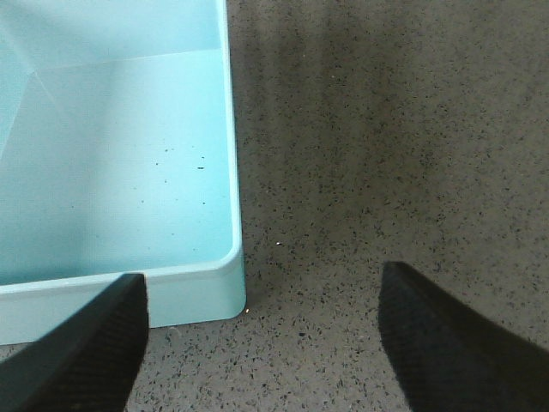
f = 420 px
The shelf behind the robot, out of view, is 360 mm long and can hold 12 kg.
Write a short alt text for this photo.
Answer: A robot's wrist camera looks down at a light blue plastic bin on a dark speckled surface, with two dark gripper fingers at the bottom edge.
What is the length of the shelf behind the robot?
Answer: The shelf behind the robot is 360 mm long.
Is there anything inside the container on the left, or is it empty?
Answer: The part of the container that can be seen looks empty.
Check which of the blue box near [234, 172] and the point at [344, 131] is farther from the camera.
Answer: The point at [344, 131]
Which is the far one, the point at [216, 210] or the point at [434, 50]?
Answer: The point at [434, 50]
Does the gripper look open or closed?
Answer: The gripper looks open, with a wide gap between its two fingers.
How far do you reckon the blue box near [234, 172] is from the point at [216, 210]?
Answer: 11.3 cm
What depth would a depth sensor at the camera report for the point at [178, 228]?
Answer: 33.2 cm
